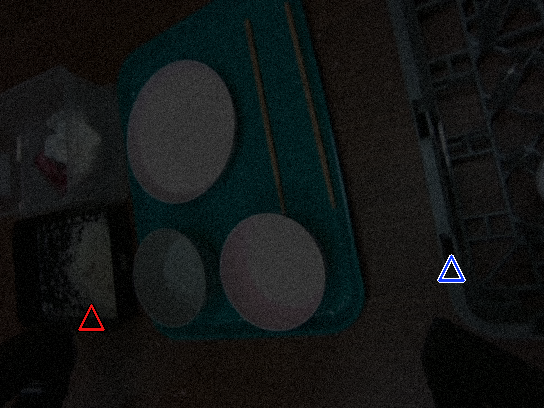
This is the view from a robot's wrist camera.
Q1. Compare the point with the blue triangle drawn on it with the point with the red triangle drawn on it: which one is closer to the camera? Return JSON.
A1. {"answer": "point with the blue triangle drawn on it"}

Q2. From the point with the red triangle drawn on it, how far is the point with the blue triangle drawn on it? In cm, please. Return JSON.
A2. {"answer_cm": 54.0}

